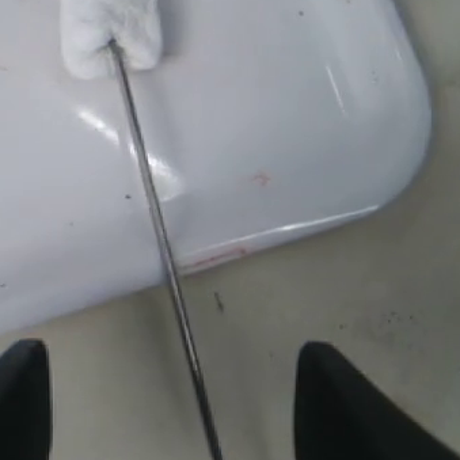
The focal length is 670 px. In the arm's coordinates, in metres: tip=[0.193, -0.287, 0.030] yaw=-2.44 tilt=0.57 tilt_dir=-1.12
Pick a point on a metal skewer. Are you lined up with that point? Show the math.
Metal skewer: at (174, 282)
Where the gripper would land: (152, 376)
Gap right in the image ≈ 0.005 m
Gap up in the image ≈ 0.022 m
Image right, in the arm's axes = (cos(yaw), sin(yaw)) = (cos(-2.44), sin(-2.44)) = (-0.764, -0.645)
Image up, in the arm's axes = (-sin(yaw), cos(yaw)) = (0.645, -0.764)
Move = gap right · image right + gap up · image up = 0.005 · (-0.764, -0.645) + 0.022 · (0.645, -0.764) = (0.010, -0.020) m
New position = tip + move = (0.193, -0.287) + (0.010, -0.020) = (0.203, -0.307) m
Distance to move = √(0.010² + (-0.020)²) = 0.022 m
Lined up (within 0.02 m)? 0.022 ≥ 0.02, so no
